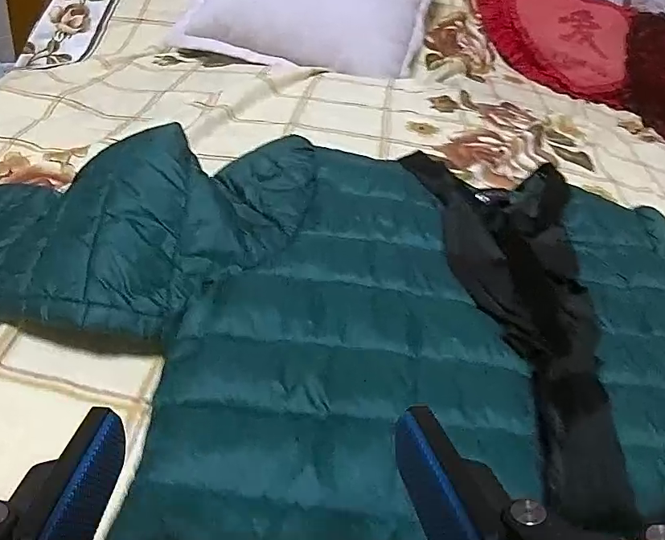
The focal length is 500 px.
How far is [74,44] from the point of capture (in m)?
0.770

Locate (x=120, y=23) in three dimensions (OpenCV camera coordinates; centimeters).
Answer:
(-38.3, -47.1, 78.6)

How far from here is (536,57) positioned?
0.970 m

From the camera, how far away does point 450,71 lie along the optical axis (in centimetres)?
89.0

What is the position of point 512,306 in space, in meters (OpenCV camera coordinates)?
(0.122, 0.024, 0.317)

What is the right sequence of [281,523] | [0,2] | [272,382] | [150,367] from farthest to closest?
[0,2] → [150,367] → [272,382] → [281,523]

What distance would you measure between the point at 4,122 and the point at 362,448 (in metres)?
0.553

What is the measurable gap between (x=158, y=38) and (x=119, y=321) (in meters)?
0.705

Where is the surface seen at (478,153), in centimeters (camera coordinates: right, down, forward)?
(17.5, -13.6, 55.5)

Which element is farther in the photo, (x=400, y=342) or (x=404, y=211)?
(x=404, y=211)

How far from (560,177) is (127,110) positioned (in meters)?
0.496

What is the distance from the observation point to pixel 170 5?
786mm

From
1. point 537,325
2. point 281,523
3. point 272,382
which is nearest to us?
point 281,523

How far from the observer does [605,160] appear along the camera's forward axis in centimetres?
61.4

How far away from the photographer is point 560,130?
66.3 centimetres

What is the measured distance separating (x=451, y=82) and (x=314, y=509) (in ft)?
2.746

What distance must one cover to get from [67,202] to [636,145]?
0.813m

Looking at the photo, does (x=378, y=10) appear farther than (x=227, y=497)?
Yes

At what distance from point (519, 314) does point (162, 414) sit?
22.6 cm

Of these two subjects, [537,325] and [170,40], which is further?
[170,40]

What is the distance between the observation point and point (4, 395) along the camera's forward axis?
0.789 ft

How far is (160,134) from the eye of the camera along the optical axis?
336 millimetres

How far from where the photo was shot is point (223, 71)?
27.16 inches
